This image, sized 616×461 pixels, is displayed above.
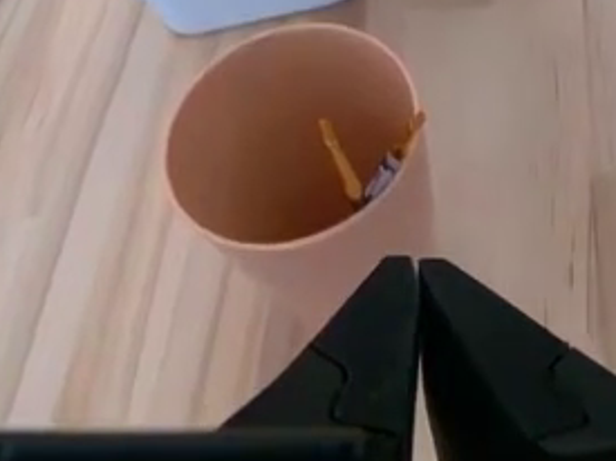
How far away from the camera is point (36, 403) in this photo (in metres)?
0.339

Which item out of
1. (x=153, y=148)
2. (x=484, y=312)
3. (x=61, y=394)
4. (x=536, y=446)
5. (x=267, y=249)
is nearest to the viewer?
(x=536, y=446)

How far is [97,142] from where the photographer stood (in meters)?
0.401

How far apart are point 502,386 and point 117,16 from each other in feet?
1.394

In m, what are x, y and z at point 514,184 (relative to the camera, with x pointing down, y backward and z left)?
(-0.021, -0.320, -0.093)

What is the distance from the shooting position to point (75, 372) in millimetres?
340

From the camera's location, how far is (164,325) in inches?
13.31

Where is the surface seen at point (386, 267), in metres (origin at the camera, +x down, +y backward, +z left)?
(0.005, -0.101, -0.011)

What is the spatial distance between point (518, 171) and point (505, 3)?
0.103m

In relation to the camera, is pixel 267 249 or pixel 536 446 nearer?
pixel 536 446

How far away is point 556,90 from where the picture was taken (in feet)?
1.099

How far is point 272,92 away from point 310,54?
1.9 cm

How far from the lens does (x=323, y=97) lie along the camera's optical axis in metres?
0.237

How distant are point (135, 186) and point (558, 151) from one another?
0.211 metres

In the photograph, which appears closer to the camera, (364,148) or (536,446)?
(536,446)

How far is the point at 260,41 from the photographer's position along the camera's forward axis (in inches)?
8.78

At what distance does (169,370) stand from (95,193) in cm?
11.1

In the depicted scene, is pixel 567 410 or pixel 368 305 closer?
pixel 567 410

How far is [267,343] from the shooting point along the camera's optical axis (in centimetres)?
32.0

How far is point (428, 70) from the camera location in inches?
14.22

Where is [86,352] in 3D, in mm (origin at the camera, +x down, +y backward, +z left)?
(55, -343, 101)

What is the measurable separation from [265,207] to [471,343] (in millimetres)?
183

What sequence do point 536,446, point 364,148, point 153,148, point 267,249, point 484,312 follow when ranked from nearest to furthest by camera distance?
point 536,446, point 484,312, point 267,249, point 364,148, point 153,148
